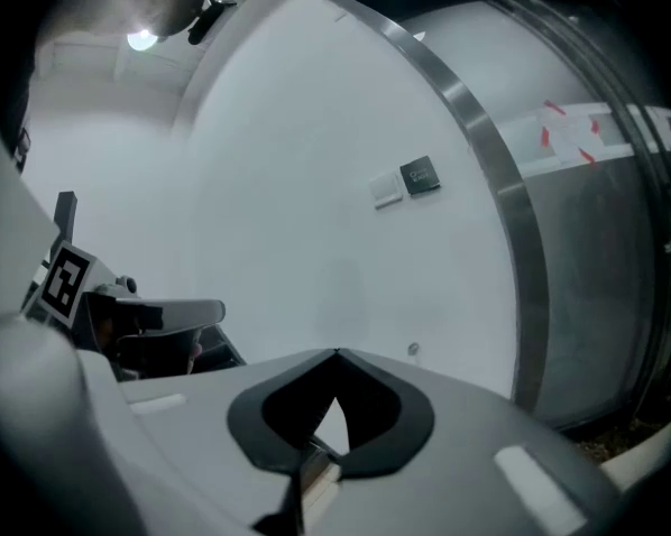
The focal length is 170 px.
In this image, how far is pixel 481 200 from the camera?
305 millimetres

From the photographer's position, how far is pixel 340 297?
561mm

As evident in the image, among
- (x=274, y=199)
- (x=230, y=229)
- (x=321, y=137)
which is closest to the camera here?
(x=321, y=137)

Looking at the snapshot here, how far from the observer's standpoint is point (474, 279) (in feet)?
1.108

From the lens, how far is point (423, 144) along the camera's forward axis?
35.8cm

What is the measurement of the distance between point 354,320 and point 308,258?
274 mm

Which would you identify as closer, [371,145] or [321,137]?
[371,145]

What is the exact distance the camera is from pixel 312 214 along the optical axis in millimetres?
587

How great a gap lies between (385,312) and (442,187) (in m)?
0.374

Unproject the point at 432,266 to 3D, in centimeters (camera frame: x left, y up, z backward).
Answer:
(-24.6, 0.4, -39.3)

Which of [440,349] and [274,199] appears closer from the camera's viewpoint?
[440,349]

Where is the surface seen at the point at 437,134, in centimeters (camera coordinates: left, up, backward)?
(-26.5, 35.5, -33.3)

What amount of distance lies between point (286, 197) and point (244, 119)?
0.784 m

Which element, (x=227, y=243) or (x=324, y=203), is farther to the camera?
(x=227, y=243)

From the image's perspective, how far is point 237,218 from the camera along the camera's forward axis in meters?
0.875

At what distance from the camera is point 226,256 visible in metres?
1.001

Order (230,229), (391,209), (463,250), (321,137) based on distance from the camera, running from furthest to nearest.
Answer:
(230,229) > (321,137) > (391,209) > (463,250)

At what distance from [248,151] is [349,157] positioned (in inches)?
26.32

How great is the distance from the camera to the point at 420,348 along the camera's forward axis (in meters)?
0.429

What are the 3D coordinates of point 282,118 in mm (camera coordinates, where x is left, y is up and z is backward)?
(256, 700, -622)

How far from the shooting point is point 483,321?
1.083 feet

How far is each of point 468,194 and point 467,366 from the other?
452 mm

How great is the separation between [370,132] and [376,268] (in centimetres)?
42.1
